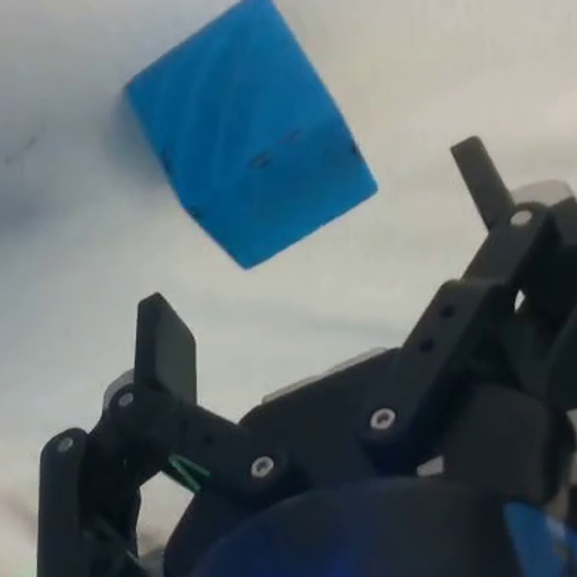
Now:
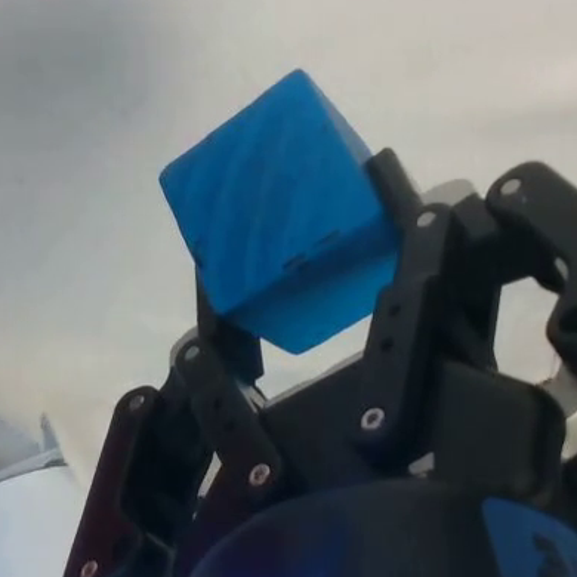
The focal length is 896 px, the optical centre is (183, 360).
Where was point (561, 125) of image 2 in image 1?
[541, 165]
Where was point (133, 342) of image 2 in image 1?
[20, 429]
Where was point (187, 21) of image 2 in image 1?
[95, 38]
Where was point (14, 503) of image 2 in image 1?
out of view
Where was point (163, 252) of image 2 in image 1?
[59, 328]
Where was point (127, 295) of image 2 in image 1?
[12, 379]
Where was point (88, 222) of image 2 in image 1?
out of view
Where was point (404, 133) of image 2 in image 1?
hidden
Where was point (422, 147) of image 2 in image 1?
[384, 194]
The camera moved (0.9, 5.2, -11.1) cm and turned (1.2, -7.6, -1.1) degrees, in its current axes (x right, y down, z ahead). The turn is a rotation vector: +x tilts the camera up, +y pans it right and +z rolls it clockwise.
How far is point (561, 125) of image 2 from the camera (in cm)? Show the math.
Match in image 1: (541, 165)
Lens distortion: small
Without the rotation = (541, 165) rotated by (-1.2, 7.6, 1.1) degrees = (689, 181)
Disparity in x = 689 - 561 = 128 px
Pixels from centre = 689 - 183 = 506 px
Depth = (focal length * move right - pixels from centre * move ahead) / disparity = (896 * 0.9 - 506 * (-11.1)) / 128 = (806.4 - (-5616.6)) / 128 = 6423 / 128 = 50.2 cm
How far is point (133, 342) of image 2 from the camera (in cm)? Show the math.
Match in image 1: (20, 429)
Lens distortion: small
Without the rotation = (20, 429) rotated by (-1.2, 7.6, 1.1) degrees = (139, 445)
Disparity in y = 445 - 342 = 103 px
Pixels from centre = 445 - 360 = 85 px
Depth = (focal length * move down - pixels from centre * move ahead) / disparity = (896 * 5.2 - 85 * (-11.1)) / 103 = (4659.2 - (-943.5)) / 103 = 5602.7 / 103 = 54.4 cm
